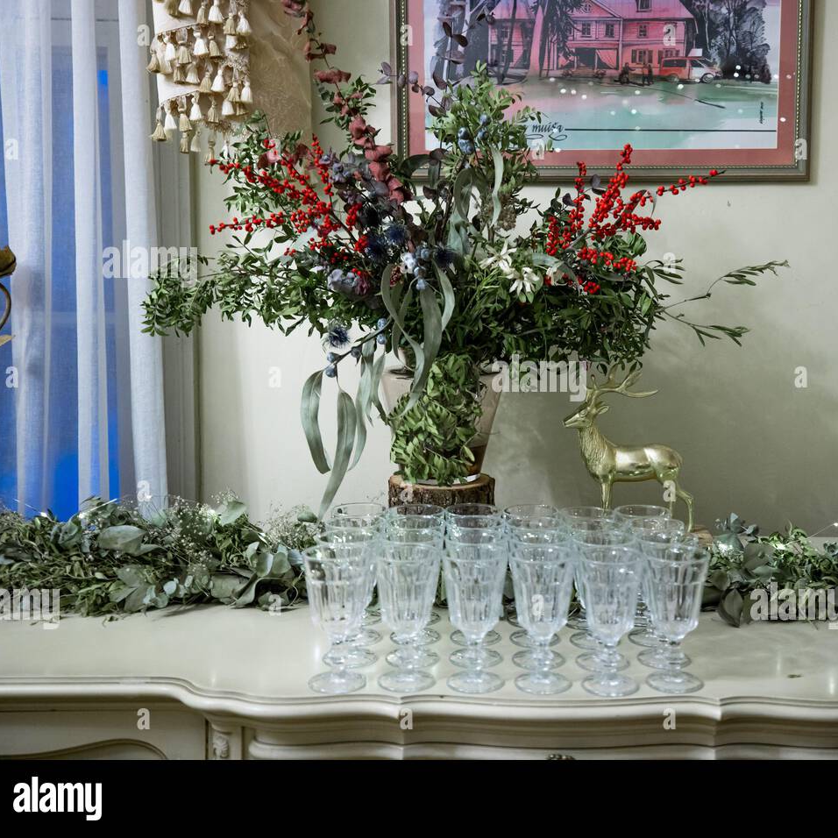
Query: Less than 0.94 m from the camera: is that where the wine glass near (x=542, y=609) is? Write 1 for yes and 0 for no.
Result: 0
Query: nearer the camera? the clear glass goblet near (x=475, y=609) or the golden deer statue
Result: clear glass goblet
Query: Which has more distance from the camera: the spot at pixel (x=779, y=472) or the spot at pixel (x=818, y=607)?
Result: spot at pixel (x=779, y=472)
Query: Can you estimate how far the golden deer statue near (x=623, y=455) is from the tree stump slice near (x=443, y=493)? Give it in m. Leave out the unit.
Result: 0.31
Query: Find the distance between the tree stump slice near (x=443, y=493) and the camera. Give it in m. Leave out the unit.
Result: 1.67
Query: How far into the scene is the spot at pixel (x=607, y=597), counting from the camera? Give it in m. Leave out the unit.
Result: 1.42
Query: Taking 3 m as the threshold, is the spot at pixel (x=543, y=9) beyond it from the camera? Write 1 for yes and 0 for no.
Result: 0
